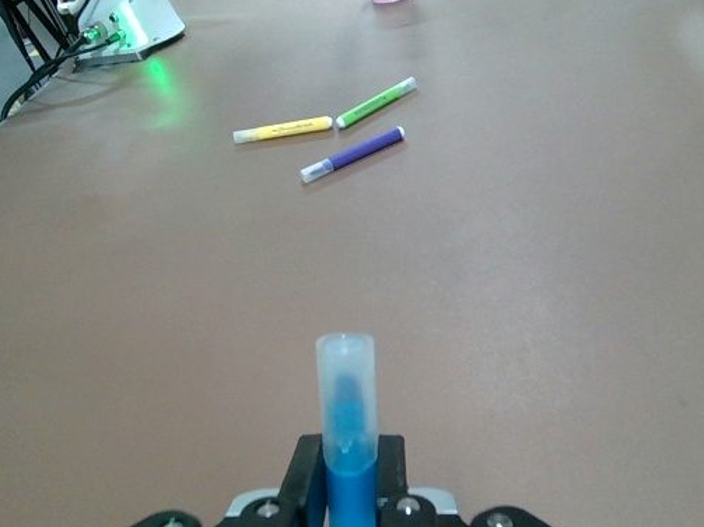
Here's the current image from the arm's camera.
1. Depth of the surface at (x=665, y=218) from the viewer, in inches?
Approximately 17.4 inches
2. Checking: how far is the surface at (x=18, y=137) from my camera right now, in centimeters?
Approximately 92.0 centimeters
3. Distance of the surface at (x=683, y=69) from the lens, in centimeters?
Approximately 62.0 centimeters
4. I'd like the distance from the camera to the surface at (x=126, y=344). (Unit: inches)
Approximately 18.9 inches
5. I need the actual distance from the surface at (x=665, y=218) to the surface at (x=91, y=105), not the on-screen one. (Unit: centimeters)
Approximately 90.9 centimeters
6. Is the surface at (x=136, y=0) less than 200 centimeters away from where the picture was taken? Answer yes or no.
Yes
